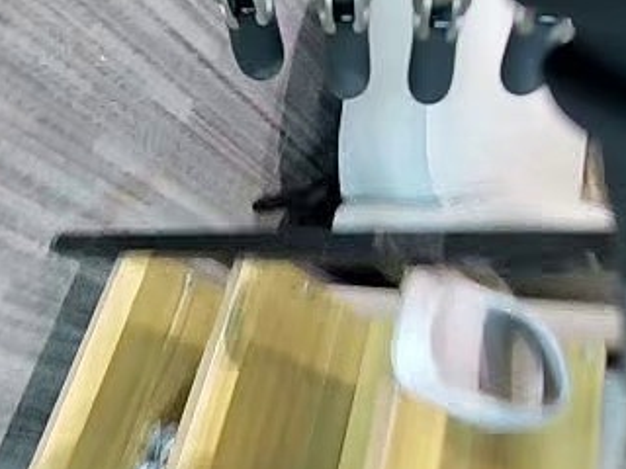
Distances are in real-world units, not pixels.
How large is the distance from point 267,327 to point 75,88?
37.5cm

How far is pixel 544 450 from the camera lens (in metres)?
0.527

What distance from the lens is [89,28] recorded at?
0.738 meters

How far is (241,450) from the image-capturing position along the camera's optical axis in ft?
1.761

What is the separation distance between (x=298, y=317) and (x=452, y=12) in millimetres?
454

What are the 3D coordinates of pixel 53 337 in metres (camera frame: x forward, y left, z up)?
(0.727, 0.270, -0.108)

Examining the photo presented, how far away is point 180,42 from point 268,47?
700 mm

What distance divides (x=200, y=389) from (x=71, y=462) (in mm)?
191

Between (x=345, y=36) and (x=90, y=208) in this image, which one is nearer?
(x=345, y=36)

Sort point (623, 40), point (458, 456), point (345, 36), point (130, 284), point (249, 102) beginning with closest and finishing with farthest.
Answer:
1. point (623, 40)
2. point (345, 36)
3. point (458, 456)
4. point (130, 284)
5. point (249, 102)

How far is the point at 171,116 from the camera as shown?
2.682ft

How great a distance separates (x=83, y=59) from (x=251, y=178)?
272 mm

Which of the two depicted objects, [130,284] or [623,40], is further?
[130,284]

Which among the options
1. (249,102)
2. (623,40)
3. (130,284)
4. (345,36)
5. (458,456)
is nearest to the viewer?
(623,40)

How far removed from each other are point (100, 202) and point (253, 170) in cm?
22.7

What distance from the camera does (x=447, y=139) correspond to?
2.362 ft

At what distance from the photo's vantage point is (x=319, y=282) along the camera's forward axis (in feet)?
1.946

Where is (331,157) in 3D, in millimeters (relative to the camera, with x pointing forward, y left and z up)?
(1042, -33, 132)

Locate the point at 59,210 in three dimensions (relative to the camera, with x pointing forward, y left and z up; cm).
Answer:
(72.5, 26.8, 2.9)

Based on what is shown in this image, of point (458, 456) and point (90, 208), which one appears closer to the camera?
point (458, 456)

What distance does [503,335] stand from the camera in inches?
18.32

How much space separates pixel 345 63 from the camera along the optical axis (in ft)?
0.586

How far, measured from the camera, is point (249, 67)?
0.577 feet
